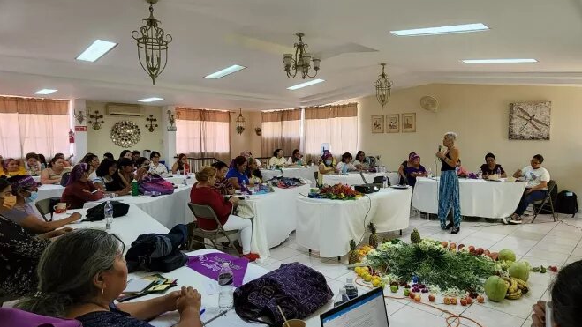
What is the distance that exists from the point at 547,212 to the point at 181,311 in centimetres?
726

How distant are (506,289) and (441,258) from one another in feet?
2.72

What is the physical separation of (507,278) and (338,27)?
3.04m

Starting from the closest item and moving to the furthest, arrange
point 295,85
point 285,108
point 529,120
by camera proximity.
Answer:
1. point 529,120
2. point 295,85
3. point 285,108

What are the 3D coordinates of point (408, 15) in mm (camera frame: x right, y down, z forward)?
(1065, -1333, 3148)

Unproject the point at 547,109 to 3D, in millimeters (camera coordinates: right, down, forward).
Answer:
(4977, -1041, 6497)

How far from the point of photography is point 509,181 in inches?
227

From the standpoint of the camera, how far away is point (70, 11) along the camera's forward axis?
364 centimetres

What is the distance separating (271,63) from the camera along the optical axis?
20.5 feet

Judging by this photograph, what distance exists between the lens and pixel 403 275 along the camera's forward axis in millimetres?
3649

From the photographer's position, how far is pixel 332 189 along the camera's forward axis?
15.1ft

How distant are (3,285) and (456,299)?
11.0 feet

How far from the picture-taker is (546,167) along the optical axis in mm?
6612

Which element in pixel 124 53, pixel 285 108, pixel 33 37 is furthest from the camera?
pixel 285 108

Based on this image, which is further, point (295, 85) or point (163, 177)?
point (295, 85)

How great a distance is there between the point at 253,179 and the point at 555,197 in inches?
220

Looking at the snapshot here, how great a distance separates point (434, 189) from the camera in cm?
599

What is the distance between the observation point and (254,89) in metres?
8.84

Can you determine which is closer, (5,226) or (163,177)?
(5,226)

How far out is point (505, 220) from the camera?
579 centimetres

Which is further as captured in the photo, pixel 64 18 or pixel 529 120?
pixel 529 120

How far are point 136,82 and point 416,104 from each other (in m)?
6.16

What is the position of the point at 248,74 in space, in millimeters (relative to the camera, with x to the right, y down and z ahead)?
(-779, -1726, 7127)
